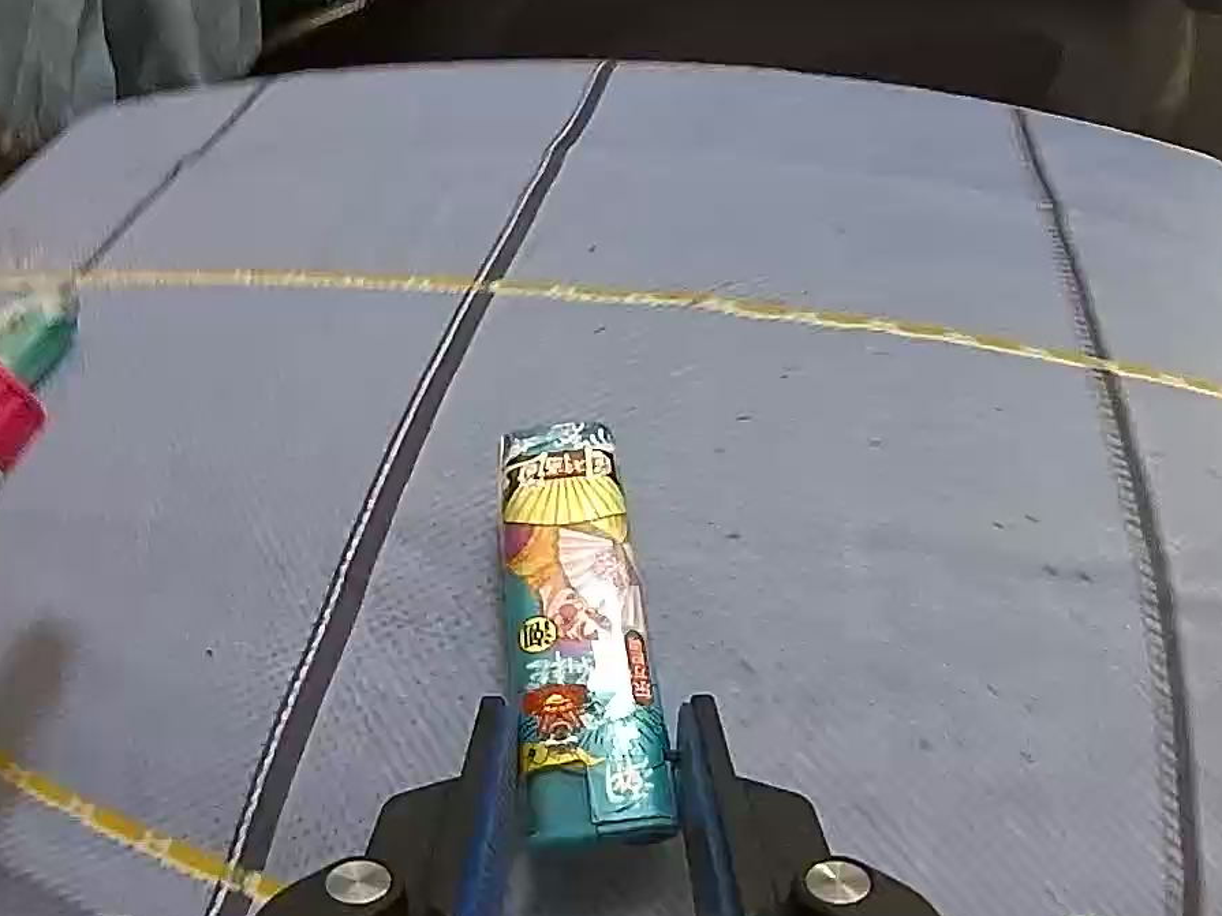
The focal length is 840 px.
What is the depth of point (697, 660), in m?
0.147
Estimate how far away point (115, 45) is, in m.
0.461
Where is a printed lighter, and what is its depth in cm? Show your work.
Position in the image: (586, 636)
Edges: (509, 642), (646, 627)
Size in the image = √((646 - 509)² + (642 - 627)²) = 138 px
Physical size ≈ 2.2 cm
Depth = focal length · physical size / size in the image = 840 · 2.2 / 138 = 13.4 cm
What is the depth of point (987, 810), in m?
0.124
